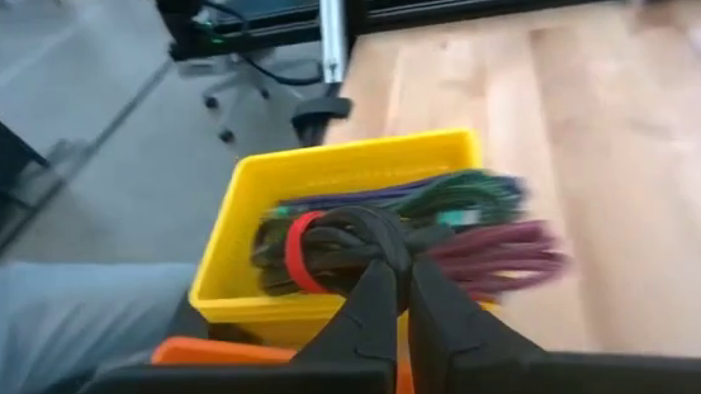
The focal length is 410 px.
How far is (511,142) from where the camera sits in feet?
1.091

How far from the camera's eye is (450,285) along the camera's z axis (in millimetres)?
87

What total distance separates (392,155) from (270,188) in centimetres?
8.1

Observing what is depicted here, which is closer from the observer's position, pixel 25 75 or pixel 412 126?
pixel 412 126

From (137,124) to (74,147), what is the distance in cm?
37.4

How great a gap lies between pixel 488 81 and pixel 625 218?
0.193 m

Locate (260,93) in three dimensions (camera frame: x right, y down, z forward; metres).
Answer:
(-0.476, -0.550, 2.195)

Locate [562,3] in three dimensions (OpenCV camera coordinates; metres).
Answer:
(0.239, -0.219, 0.460)

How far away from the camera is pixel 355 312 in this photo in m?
0.072

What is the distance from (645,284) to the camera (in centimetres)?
22.8

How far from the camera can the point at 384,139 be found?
25.1cm

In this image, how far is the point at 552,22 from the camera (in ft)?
1.463

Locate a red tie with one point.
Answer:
(297, 252)

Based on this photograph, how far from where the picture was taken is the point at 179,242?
62.47 inches

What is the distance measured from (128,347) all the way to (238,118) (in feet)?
5.332

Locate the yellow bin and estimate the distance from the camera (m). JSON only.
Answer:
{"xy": [335, 179], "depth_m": 0.261}

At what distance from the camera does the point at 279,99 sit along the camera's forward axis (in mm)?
2159

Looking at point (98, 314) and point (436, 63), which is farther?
point (98, 314)

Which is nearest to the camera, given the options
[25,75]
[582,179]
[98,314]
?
[582,179]
